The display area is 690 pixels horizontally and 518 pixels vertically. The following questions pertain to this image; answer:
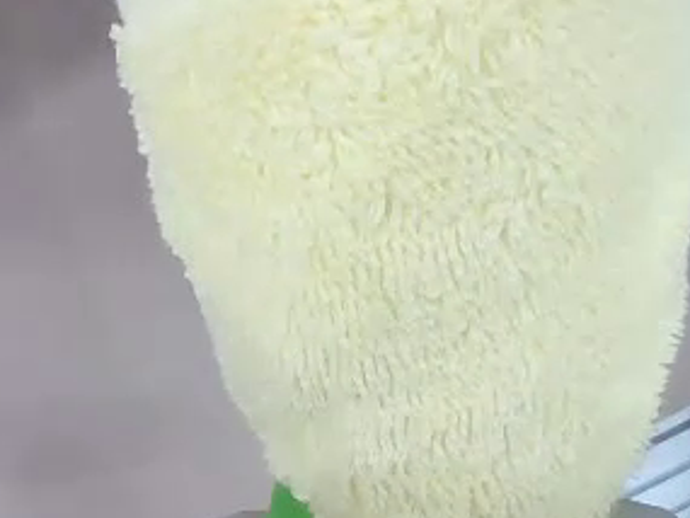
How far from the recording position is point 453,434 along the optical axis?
9.9cm

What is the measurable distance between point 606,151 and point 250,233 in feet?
0.124

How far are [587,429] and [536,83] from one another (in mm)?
44

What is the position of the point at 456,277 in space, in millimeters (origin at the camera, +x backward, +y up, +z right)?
(-90, -2, 11)

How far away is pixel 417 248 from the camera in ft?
0.290

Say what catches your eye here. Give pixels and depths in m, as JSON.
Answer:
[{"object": "pale yellow towel", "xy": [415, 228], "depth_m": 0.087}]

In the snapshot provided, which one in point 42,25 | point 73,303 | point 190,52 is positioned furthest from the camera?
point 73,303

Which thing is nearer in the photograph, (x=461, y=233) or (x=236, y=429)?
(x=461, y=233)

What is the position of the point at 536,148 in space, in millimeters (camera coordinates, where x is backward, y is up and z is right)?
(-85, 11, 19)

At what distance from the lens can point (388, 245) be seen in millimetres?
88

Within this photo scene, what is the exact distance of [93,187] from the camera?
0.298 meters

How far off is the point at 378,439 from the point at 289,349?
15 mm

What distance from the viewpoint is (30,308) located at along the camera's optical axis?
30.8 centimetres

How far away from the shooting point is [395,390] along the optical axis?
97 mm

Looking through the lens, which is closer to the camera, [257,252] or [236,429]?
[257,252]

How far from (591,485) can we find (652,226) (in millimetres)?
35

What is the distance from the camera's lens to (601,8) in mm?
79

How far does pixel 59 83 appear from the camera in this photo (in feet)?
0.939
